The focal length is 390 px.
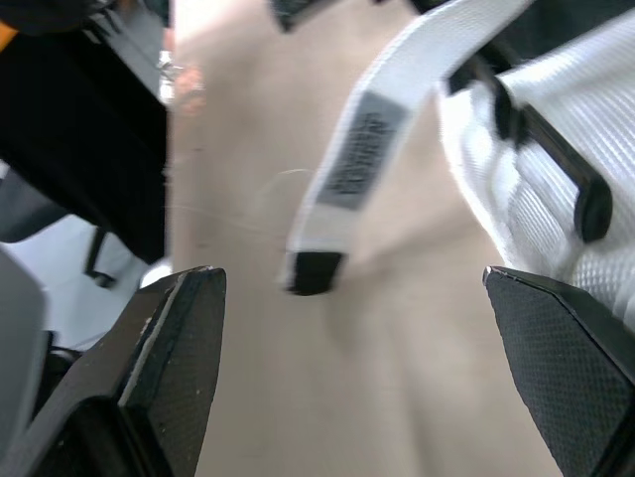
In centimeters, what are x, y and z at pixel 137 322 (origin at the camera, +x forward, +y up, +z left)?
(6.6, -1.4, 3.1)

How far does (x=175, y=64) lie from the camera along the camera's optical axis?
1.030 ft

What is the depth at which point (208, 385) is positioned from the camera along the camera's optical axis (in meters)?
0.081

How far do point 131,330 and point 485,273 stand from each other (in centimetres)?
8.1

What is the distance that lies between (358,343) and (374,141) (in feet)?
0.224

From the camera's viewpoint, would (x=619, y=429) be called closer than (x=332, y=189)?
Yes

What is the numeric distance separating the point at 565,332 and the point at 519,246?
4.2cm

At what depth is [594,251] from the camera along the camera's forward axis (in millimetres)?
88

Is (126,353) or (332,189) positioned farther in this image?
(332,189)

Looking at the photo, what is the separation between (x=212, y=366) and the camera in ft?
0.277

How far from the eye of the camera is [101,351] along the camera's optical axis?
0.061m

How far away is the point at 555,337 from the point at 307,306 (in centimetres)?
8.9

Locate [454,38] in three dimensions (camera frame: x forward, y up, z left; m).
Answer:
(0.091, 0.048, -0.033)

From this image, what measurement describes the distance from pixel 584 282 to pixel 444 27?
0.068m

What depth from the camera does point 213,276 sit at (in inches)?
3.56

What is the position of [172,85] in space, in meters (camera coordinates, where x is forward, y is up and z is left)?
(0.298, 0.120, 0.113)

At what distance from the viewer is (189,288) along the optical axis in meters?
0.076

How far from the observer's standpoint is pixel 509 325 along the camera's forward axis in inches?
3.53

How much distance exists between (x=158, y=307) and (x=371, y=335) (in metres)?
0.084

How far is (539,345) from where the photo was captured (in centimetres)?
7.6
